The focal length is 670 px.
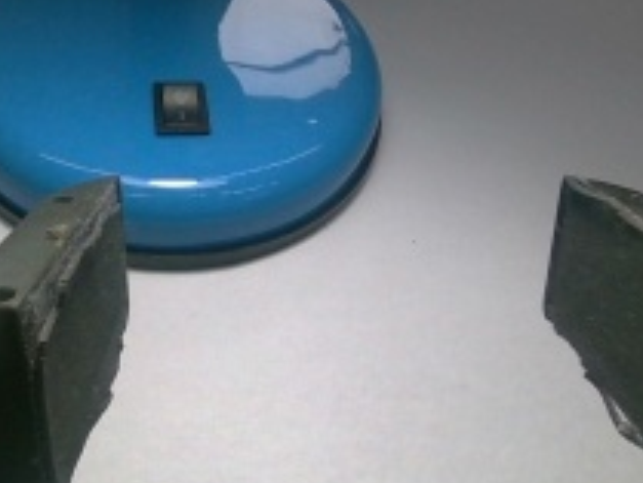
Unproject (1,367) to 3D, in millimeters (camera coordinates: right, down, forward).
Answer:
(-33, 13, 66)

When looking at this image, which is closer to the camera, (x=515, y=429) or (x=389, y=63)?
(x=515, y=429)

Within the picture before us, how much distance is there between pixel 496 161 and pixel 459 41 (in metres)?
0.07

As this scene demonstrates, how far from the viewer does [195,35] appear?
0.20m

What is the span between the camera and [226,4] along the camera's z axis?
21.7 cm

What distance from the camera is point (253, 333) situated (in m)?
0.17

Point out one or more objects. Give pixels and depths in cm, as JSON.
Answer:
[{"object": "rocker switch", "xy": [179, 109], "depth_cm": 18.4}]

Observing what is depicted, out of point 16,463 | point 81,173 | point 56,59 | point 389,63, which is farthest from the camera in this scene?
point 389,63

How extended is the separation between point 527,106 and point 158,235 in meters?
0.15

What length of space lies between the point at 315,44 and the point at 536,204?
3.49 inches

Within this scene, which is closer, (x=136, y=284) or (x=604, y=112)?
(x=136, y=284)

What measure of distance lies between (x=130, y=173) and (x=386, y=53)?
12.5 centimetres

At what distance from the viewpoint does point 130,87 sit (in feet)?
0.62

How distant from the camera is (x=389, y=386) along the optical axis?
0.569 feet

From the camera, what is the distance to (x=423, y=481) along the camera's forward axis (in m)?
0.16

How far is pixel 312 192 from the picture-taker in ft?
0.62

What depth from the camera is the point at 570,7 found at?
300 mm

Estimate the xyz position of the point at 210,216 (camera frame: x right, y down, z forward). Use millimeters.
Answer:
(-30, -7, 176)
